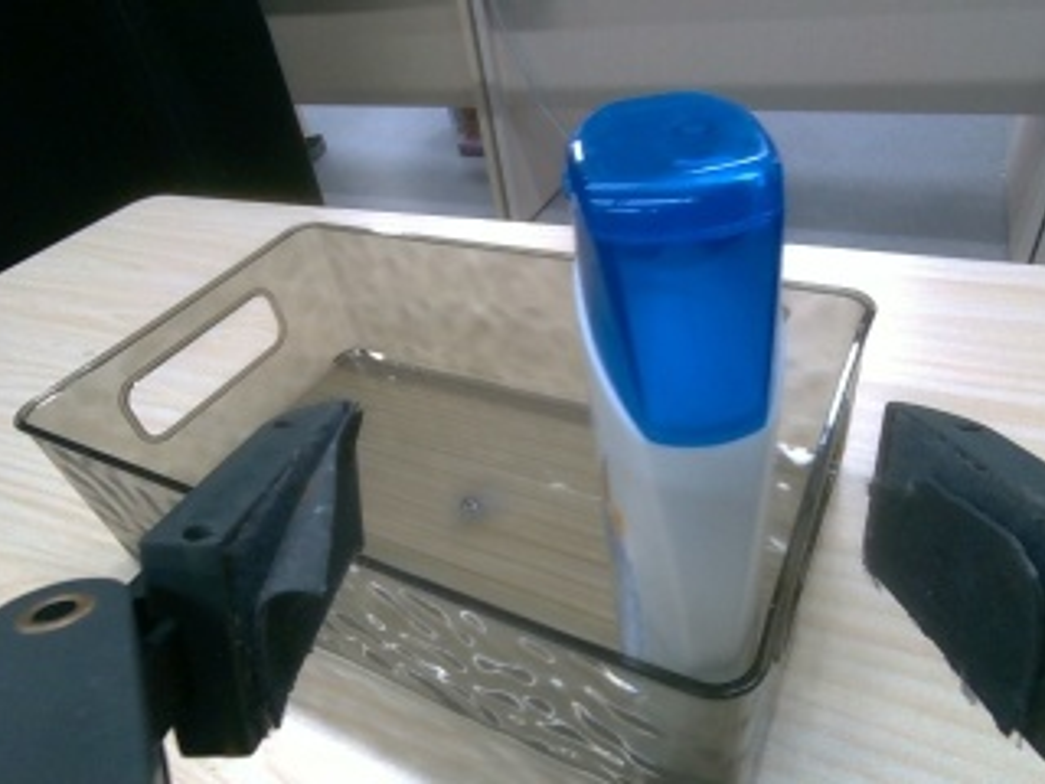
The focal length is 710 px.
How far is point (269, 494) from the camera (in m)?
0.074
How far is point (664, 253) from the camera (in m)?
0.101
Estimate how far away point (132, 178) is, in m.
1.207
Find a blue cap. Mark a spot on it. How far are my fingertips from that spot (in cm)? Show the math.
Where the fingertips would meet: pixel (603, 433), depth ≈ 11.2 cm
Blue cap: pixel (677, 174), depth ≈ 10.1 cm
Forward = object depth - fingertip depth = 10.1 - 11.2 = -1.1 cm
Right of the fingertips ≈ 1.0 cm
Down from the fingertips ≈ -3.7 cm
Straight-line distance = √(forward² + right² + down²) = √((-1.1)² + 1.0² + (-3.7)²) = 4.0 cm
